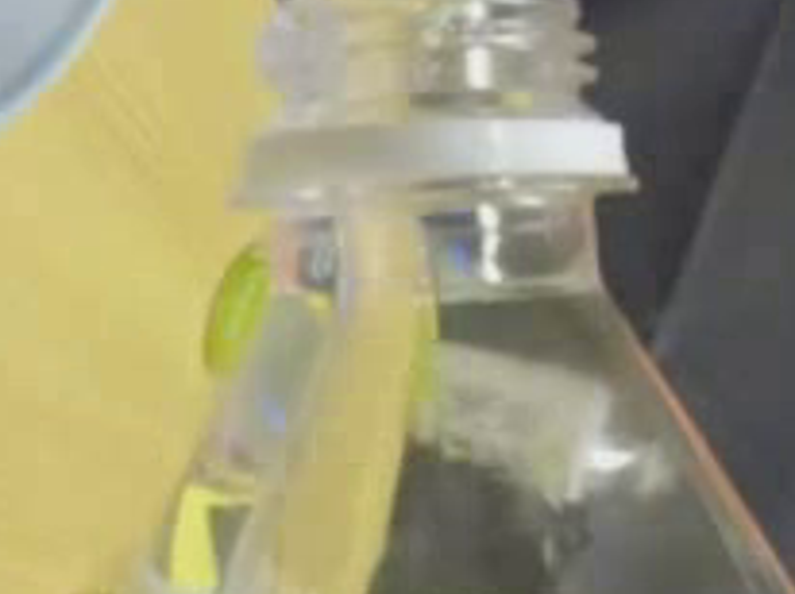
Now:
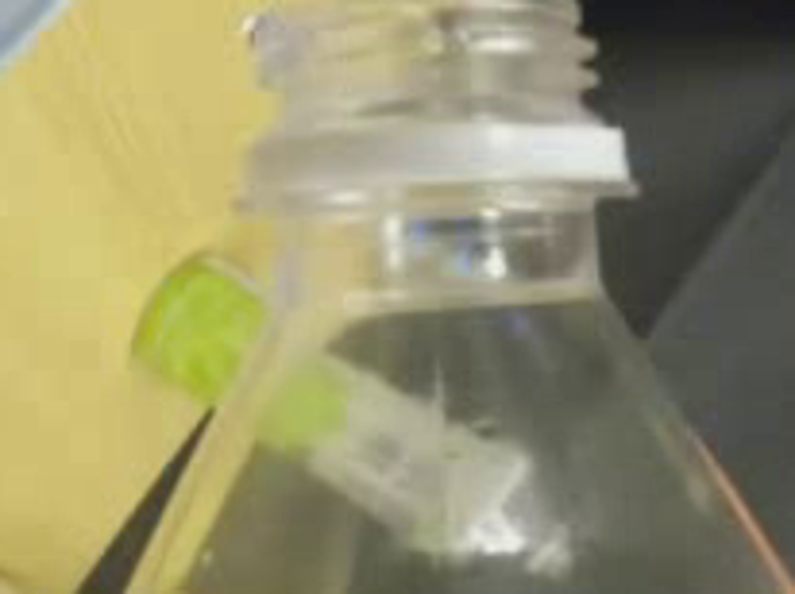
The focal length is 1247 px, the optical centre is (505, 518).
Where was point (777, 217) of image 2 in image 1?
[785, 98]
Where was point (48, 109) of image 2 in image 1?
[72, 130]
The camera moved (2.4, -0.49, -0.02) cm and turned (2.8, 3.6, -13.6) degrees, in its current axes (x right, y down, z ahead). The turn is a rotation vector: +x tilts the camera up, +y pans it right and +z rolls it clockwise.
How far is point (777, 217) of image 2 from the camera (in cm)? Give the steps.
Match in image 1: (785, 98)
Lens distortion: too large to triangulate
Depth: about 78.9 cm
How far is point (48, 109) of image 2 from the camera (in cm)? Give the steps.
Match in image 1: (72, 130)
Lens distortion: too large to triangulate
Depth: about 39.6 cm
